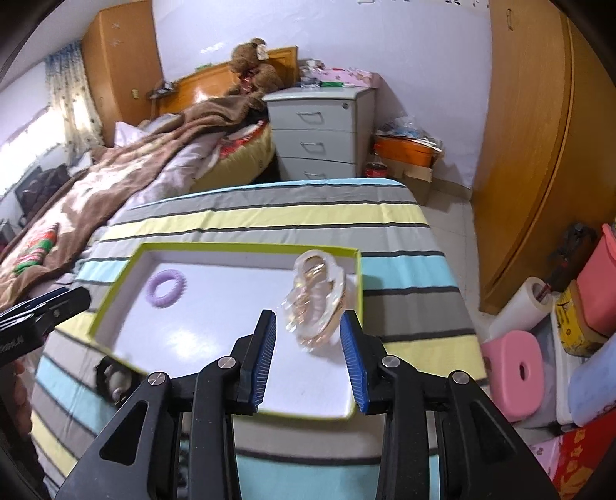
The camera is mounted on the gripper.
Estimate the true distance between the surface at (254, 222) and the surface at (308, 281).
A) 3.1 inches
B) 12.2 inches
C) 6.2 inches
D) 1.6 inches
C)

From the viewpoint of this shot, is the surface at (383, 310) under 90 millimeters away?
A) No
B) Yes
A)

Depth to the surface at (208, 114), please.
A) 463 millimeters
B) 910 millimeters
B)

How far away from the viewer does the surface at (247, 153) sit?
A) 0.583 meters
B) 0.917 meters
B)

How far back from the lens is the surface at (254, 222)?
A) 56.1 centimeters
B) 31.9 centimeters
B)

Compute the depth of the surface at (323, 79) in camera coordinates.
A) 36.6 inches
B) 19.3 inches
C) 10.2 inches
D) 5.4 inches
A)

